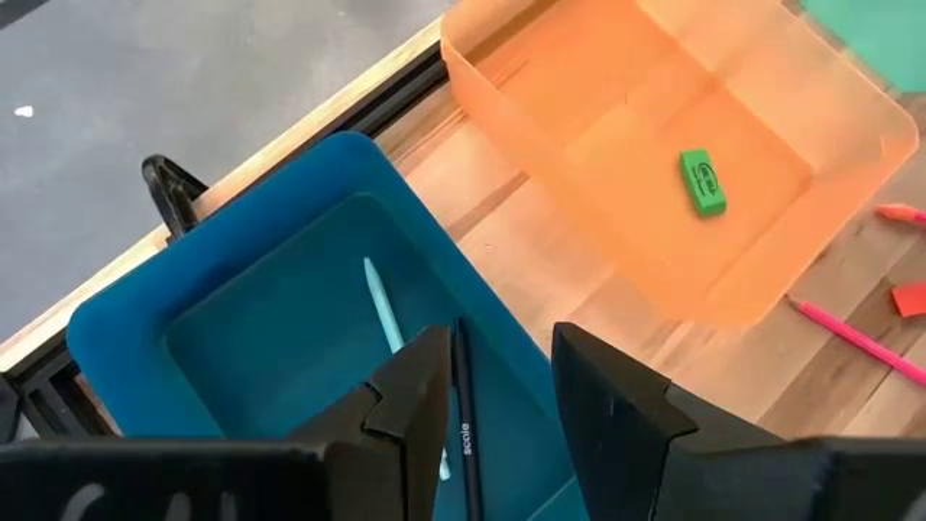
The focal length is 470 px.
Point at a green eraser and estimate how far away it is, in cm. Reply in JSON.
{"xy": [701, 184], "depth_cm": 33.3}
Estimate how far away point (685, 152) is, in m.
0.34
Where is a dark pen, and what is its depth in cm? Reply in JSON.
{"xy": [463, 420], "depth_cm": 29.3}
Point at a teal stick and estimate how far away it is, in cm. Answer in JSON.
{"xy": [385, 313], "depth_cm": 30.3}
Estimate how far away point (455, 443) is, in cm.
29.4
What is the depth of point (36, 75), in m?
1.24
